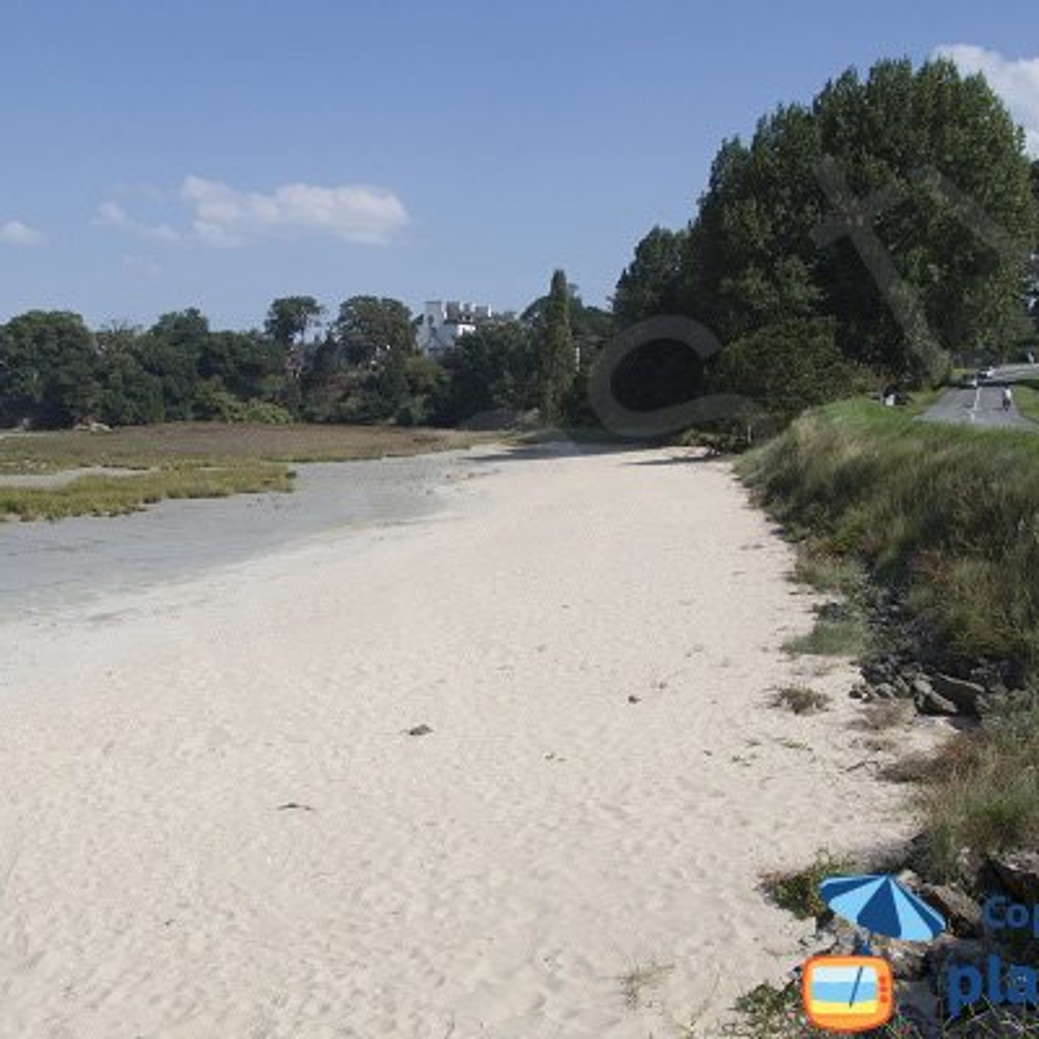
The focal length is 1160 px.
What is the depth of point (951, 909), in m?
5.32
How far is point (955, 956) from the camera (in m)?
5.05
